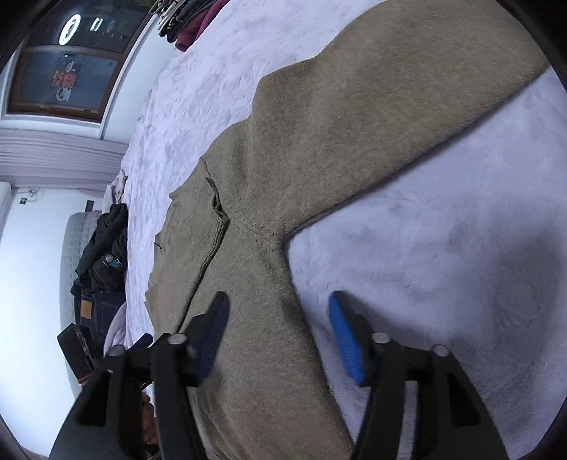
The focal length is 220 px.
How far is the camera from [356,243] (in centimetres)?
11.8

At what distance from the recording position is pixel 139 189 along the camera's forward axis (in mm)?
613

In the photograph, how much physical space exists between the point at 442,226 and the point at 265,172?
13.3 centimetres

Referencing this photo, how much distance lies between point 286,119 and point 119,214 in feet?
3.132

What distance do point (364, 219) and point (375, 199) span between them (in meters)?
0.013

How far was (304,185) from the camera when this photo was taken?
141 millimetres

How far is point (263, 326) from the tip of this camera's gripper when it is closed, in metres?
0.049

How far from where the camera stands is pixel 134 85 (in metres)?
1.112

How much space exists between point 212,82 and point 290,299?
345 millimetres

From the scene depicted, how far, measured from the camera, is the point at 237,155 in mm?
206

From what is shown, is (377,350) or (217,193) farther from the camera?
(217,193)

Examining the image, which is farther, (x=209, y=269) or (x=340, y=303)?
(x=209, y=269)

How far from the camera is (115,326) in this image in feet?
2.433

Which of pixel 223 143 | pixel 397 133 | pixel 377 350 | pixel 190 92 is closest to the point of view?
pixel 377 350

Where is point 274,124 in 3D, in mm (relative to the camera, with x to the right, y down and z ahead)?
(-3, -93, 156)

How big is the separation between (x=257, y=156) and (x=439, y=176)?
138 millimetres

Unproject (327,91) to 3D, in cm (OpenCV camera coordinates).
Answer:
(3.4, -10.5, 12.3)

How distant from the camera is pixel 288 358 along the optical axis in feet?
0.463

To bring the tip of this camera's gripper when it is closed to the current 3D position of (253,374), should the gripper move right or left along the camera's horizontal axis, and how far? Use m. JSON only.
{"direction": "left", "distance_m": 0.024}

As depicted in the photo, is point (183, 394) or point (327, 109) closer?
point (183, 394)

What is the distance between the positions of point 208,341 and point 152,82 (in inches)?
76.73

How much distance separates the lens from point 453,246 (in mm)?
80

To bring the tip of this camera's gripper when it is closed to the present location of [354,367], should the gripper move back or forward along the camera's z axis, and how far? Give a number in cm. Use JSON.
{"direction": "back", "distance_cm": 5.9}

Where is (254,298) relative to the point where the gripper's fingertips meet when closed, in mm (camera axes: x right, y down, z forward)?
(-21, 11, 45)

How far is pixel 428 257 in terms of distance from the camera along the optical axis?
0.293 ft

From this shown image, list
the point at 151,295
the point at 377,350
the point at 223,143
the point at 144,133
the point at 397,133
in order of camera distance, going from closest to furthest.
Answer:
the point at 377,350 → the point at 397,133 → the point at 223,143 → the point at 151,295 → the point at 144,133

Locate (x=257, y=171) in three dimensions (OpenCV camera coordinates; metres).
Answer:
(-0.018, -0.058, 0.175)
